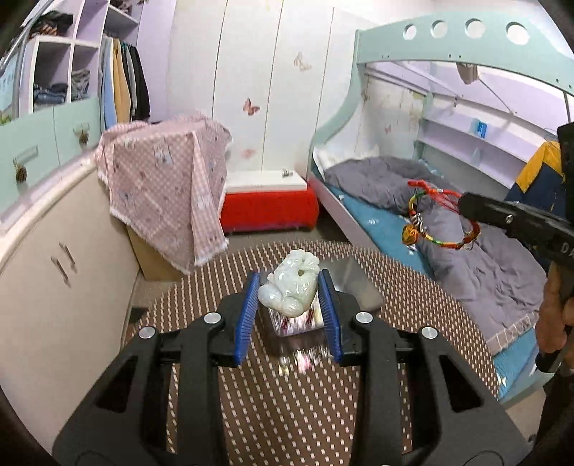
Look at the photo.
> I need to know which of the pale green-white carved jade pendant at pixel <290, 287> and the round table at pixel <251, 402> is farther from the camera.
The round table is more distant.
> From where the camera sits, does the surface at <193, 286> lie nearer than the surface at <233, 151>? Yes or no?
Yes.
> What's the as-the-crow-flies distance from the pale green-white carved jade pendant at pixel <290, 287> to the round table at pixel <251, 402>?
roughly 0.18 meters
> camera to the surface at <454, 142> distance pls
Approximately 1.42 meters.
